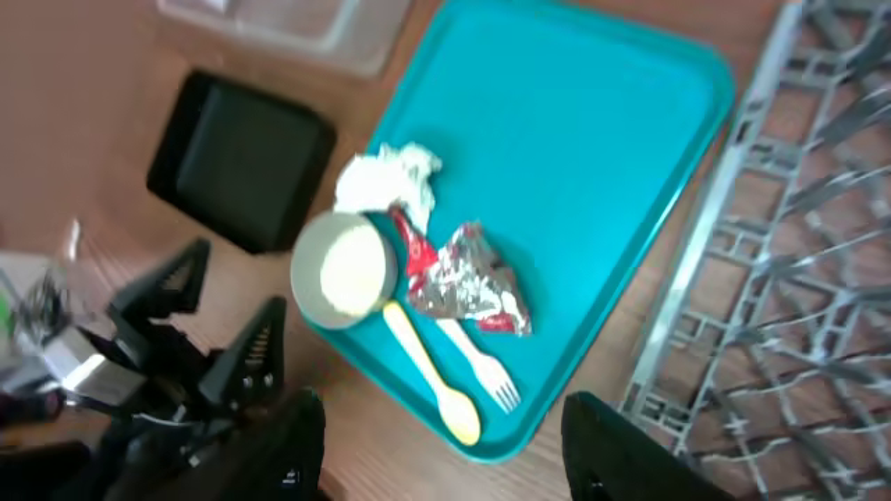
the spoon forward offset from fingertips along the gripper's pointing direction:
279 millimeters
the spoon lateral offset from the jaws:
10 millimeters to the left
